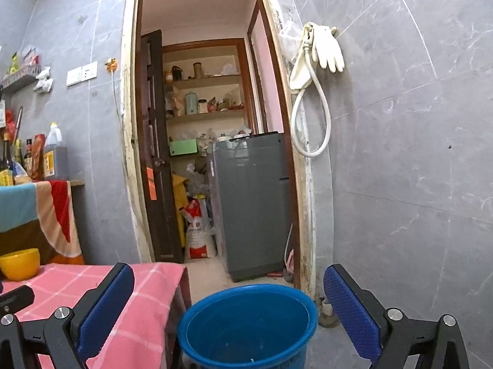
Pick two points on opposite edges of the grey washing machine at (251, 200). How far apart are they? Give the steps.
True size ≈ 83.2 cm
Endpoints: (242, 137), (262, 275)
Apparent size = √((262 - 242)² + (275 - 137)²) = 139 px
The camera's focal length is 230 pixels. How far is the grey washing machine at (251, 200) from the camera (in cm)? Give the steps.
Depth = focal length × true size / apparent size = 230 × 83.2 / 139 = 137.7 cm
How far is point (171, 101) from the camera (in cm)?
200.7
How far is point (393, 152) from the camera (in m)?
0.503
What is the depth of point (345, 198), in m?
0.804
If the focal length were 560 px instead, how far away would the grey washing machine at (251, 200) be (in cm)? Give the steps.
Depth = focal length × true size / apparent size = 560 × 83.2 / 139 = 335.2 cm
